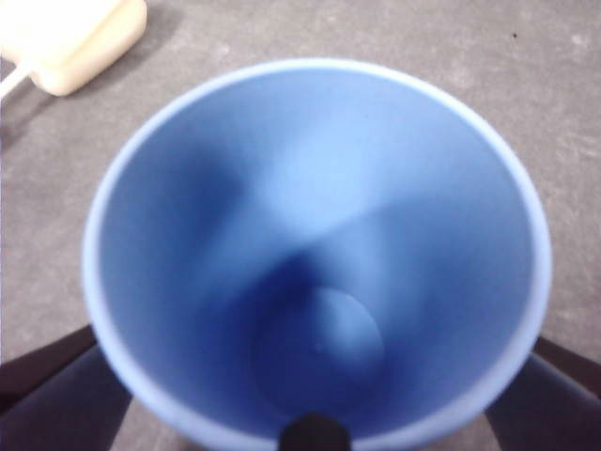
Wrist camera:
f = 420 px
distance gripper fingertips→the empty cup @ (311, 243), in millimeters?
21
